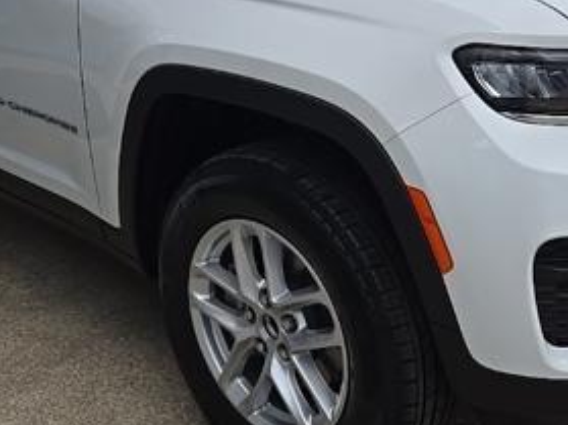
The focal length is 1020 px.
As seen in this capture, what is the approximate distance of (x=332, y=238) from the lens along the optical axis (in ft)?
6.86

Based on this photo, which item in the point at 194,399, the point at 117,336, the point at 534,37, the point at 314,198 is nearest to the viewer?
the point at 534,37

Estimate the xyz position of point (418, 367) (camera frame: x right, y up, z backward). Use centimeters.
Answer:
(27, -31, -210)

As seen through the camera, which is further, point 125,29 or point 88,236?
point 88,236

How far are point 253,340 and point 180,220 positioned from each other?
1.10 ft

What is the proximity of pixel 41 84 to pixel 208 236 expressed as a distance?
75 centimetres

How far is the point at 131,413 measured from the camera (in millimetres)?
2891

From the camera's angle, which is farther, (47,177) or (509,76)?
(47,177)

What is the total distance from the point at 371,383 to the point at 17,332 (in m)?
1.59

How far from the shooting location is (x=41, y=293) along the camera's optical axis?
3635mm

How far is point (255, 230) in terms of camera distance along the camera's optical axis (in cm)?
233

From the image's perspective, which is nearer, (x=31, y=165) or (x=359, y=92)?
(x=359, y=92)

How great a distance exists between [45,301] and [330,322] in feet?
5.16

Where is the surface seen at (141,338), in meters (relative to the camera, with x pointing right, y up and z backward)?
(-0.45, -0.39, -3.30)

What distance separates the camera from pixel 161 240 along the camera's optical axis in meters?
2.59

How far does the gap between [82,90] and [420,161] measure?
3.71 feet

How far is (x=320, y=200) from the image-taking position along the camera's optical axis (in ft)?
6.95

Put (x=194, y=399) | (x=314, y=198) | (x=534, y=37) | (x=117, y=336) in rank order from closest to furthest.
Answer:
(x=534, y=37)
(x=314, y=198)
(x=194, y=399)
(x=117, y=336)

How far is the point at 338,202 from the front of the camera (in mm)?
2113

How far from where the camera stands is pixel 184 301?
260cm

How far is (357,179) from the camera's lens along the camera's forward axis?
7.08 ft

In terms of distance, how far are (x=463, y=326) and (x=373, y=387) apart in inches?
11.4

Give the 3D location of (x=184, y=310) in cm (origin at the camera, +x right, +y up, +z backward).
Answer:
(-25, -24, -261)
